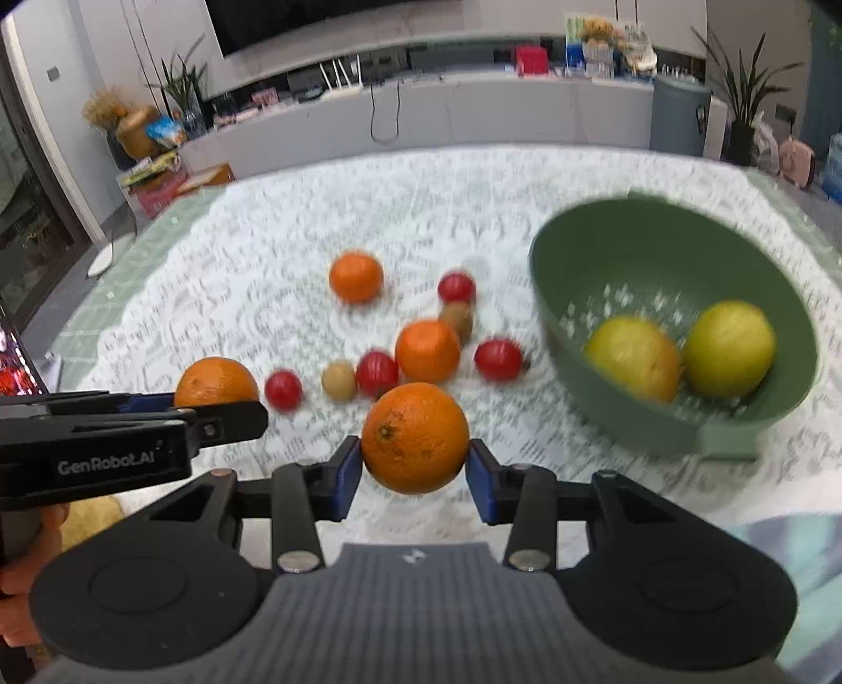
Input: Toward which side of the frame must the smaller orange seen at <355, 276> be moved to get to the green bowl seen at <656, 260>? Say left or right.
Output: Right
Input: Considering only width, is the smaller orange seen at <355, 276> too wide to pass between fingers opened to 8.9 cm? True or false?
Output: False
Input: Which horizontal direction does the green bowl seen at <656, 260> take toward the small red fruit seen at <284, 390> in this image, right or left?
Output: Left
Input: Vertically in the image, from the green bowl seen at <656, 260> to the small red fruit seen at <284, 390>: up or down?
Output: Down
Input: Which direction in the image, down or up, should the smaller orange seen at <355, 276> be moved toward the small red fruit seen at <284, 390>?
Output: Down
